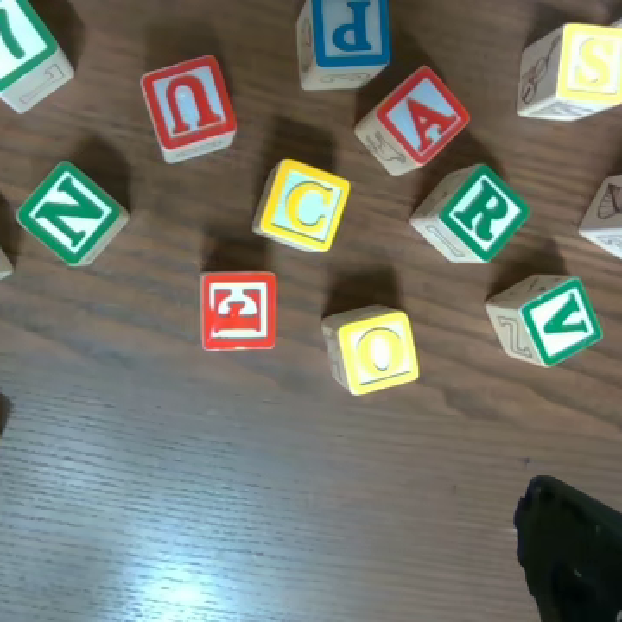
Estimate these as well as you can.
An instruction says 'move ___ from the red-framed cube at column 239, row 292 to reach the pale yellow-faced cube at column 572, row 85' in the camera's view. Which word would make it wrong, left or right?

left

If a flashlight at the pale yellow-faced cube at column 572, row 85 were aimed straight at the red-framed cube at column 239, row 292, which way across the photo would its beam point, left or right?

left

